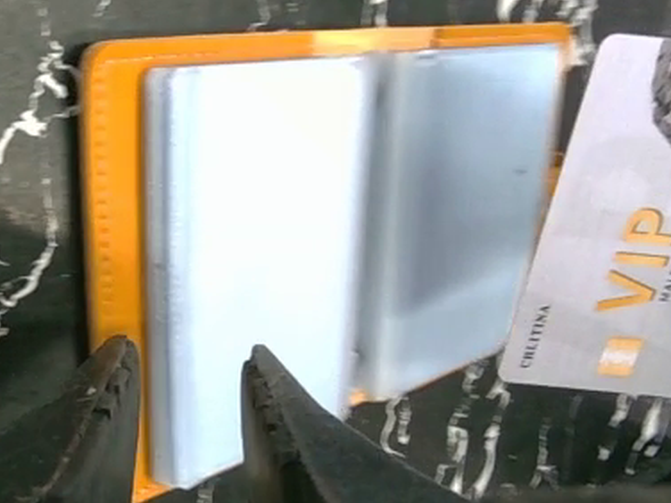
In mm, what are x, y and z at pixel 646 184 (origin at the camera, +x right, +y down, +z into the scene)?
(66, -14, 180)

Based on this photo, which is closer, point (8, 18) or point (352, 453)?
point (352, 453)

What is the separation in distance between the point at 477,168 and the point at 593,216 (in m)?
0.042

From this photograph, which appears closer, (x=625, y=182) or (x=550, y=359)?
(x=625, y=182)

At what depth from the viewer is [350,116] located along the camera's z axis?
0.599 feet

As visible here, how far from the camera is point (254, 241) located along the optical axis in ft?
0.558

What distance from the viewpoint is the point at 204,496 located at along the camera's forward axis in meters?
0.196

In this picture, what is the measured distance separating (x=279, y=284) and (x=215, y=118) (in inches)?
1.74

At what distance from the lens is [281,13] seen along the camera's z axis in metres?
0.173

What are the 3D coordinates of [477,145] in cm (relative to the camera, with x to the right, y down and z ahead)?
(3.7, -2.8, 21.6)

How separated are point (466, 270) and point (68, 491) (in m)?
0.170

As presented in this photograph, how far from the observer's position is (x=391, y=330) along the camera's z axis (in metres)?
0.215

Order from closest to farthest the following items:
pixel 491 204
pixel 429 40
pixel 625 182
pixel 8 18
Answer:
pixel 8 18 → pixel 625 182 → pixel 429 40 → pixel 491 204

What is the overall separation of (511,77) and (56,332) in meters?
0.137

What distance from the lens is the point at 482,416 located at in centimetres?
28.8

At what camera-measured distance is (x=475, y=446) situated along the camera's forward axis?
290 mm

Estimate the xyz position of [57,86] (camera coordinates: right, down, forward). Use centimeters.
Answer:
(-5.2, -3.1, 13.8)

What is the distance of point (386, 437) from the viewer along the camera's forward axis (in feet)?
0.812

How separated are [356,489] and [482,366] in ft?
0.678

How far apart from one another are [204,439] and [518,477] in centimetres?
18.5

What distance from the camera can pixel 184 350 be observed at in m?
0.164

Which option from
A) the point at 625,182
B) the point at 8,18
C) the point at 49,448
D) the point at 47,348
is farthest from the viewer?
the point at 625,182

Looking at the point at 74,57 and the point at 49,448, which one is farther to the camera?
the point at 74,57
